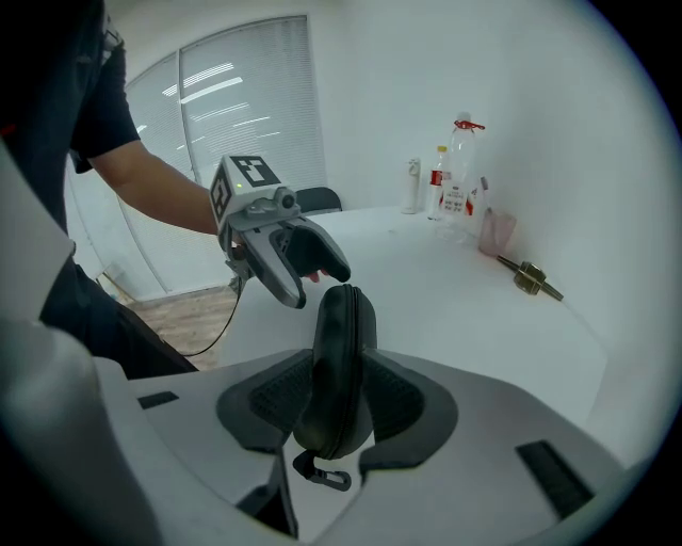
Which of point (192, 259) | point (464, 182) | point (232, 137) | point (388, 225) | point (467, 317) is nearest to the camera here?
point (467, 317)

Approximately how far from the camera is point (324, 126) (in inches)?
39.31

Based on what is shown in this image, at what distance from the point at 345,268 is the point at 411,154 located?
0.616 m

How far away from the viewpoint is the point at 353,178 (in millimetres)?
1077

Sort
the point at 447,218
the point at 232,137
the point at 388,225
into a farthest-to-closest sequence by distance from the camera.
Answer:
the point at 232,137
the point at 388,225
the point at 447,218

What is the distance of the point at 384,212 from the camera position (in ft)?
1.959

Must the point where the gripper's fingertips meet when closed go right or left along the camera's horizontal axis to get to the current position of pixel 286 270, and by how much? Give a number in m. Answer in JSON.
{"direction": "left", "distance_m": 0.046}

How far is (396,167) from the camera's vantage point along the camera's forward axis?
62.8 centimetres

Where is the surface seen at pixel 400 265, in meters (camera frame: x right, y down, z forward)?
(0.121, -0.014, 0.312)

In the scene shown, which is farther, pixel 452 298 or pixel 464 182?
pixel 464 182

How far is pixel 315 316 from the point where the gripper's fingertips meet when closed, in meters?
0.127

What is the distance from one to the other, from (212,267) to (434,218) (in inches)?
80.10

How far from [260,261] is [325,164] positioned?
137.9cm

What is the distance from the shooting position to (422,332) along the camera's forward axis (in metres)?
0.191

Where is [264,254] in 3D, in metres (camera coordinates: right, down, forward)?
(-0.076, -0.018, 0.155)

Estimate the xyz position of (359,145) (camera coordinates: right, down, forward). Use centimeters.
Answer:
(12.8, -81.3, 87.6)

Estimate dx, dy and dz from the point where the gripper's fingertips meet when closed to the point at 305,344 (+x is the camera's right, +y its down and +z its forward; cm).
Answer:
(-3.6, 3.9, 8.4)

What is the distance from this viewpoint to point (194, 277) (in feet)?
5.130

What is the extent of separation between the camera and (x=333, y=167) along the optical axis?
48.67 inches

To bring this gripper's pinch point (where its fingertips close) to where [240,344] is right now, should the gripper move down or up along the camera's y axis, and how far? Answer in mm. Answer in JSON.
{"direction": "down", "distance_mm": 50}

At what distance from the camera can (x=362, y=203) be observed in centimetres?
104.5

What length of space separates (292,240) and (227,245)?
0.274 ft

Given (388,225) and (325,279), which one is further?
(388,225)

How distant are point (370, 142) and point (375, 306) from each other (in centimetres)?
96.0

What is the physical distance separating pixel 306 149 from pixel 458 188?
125.1 centimetres

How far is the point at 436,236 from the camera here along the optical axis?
0.404 metres

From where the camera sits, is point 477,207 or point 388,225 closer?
point 477,207
